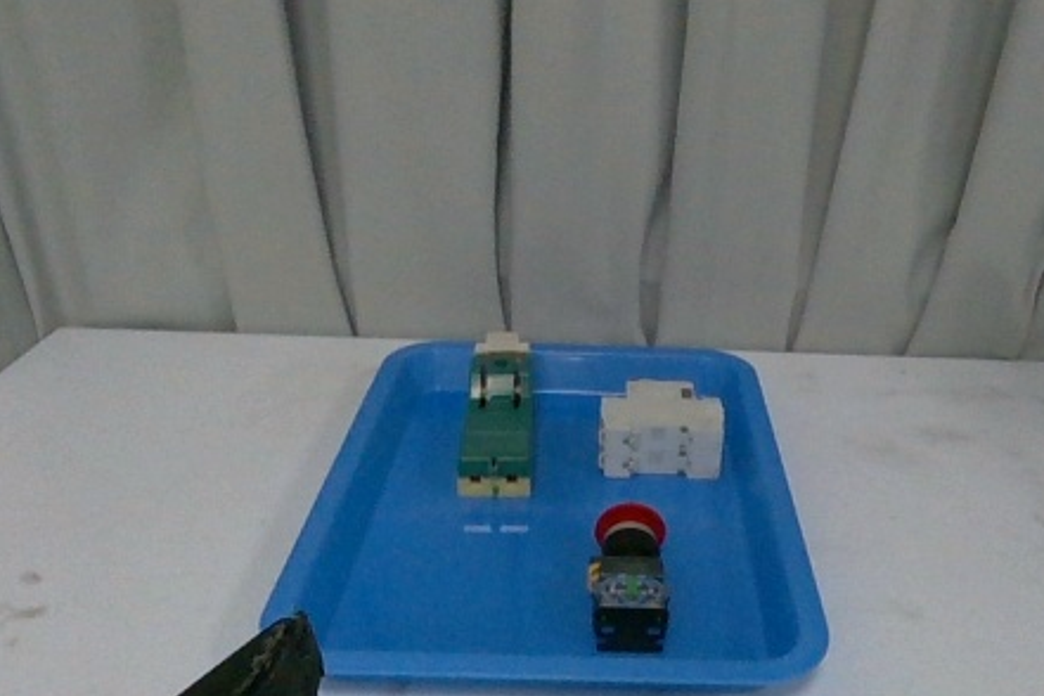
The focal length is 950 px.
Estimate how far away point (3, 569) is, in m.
0.507
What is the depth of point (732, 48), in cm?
61.8
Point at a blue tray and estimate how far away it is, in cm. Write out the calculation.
Location: (424, 581)
Opposite edges: (314, 508), (797, 522)
Size in pixels = sqrt((797 - 314)^2 + (522 - 508)^2) = 483 px
True size ≈ 26.0 cm
Depth = focal length * true size / size in pixels = 950 * 26.0 / 483 = 51.1 cm
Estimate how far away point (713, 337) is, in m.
0.747
